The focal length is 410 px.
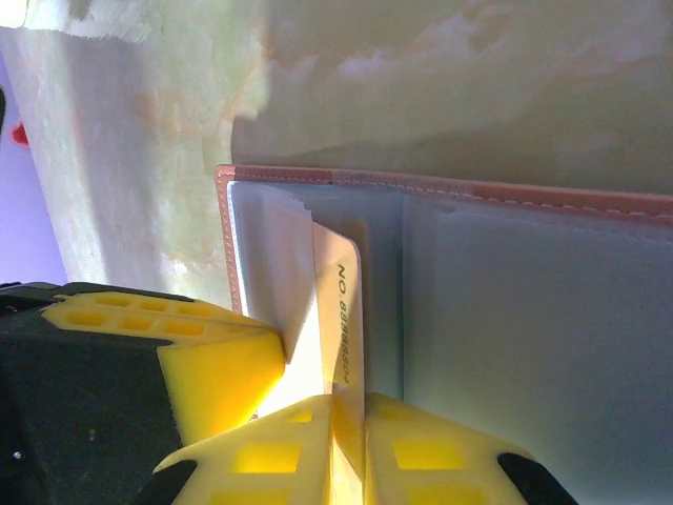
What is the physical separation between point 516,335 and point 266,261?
8.1cm

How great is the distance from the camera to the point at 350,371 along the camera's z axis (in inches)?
3.30

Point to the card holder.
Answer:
(473, 193)

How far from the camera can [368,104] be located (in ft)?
0.312

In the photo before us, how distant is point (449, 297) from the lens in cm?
8.8

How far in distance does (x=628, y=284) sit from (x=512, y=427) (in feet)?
0.127

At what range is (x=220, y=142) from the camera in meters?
0.149

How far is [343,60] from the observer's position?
0.319 ft

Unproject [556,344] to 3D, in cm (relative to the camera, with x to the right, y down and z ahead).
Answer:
(3.9, 1.6, 7.3)

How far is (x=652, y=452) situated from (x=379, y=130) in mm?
79

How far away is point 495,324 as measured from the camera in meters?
0.081

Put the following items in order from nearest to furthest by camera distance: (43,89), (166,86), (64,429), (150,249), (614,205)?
1. (614,205)
2. (64,429)
3. (166,86)
4. (150,249)
5. (43,89)

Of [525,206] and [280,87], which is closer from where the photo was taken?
[525,206]

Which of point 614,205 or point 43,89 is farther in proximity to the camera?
point 43,89

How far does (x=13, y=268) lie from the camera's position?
532 millimetres

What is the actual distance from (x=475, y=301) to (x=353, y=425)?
35mm

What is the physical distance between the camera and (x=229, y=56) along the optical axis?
132 millimetres

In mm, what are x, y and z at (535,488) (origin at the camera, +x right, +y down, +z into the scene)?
(27, 32, 55)
